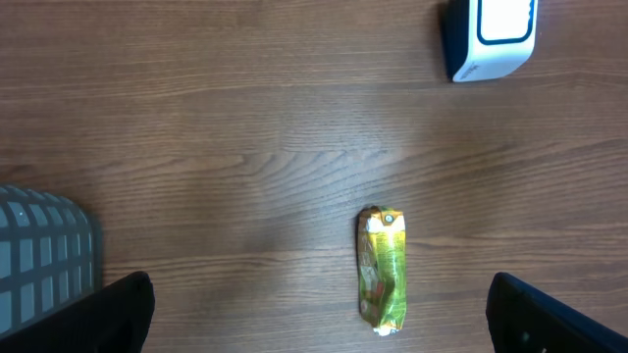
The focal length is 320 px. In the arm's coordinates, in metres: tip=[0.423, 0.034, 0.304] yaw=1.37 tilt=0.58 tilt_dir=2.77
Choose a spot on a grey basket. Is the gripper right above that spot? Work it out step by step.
Grey basket: pixel (51, 251)
Where the gripper would land: (286, 231)
Offset right in the picture ~ -0.211 m
Offset up in the picture ~ -0.014 m
Picture right, in the arm's axes = (cos(yaw), sin(yaw)) = (cos(1.37), sin(1.37)) = (0.199, 0.980)
Picture up, in the arm's axes = (-sin(yaw), cos(yaw)) = (-0.980, 0.199)
Move = offset right * picture right + offset up * picture up = -0.211 * (0.199, 0.980) + (-0.014) * (-0.980, 0.199) = (-0.028, -0.210) m
Goal = tip + move = (0.423, 0.034) + (-0.028, -0.210) = (0.395, -0.176) m
Distance to move = sqrt((-0.028)**2 + (-0.210)**2) = 0.212 m
Lined up (within 0.02 m)? 0.212 >= 0.02, so no
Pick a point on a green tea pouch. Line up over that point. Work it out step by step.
Green tea pouch: pixel (380, 225)
Where the gripper would land: (286, 231)
Offset right in the picture ~ 0.105 m
Offset up in the picture ~ 0.011 m
Picture right, in the arm's axes = (cos(yaw), sin(yaw)) = (cos(1.37), sin(1.37)) = (0.199, 0.980)
Picture up, in the arm's axes = (-sin(yaw), cos(yaw)) = (-0.980, 0.199)
Move = offset right * picture right + offset up * picture up = 0.105 * (0.199, 0.980) + 0.011 * (-0.980, 0.199) = (0.010, 0.105) m
Goal = tip + move = (0.423, 0.034) + (0.010, 0.105) = (0.433, 0.139) m
Distance to move = sqrt(0.010**2 + 0.105**2) = 0.105 m
Already lined up (within 0.02 m)? 0.105 >= 0.02, so no
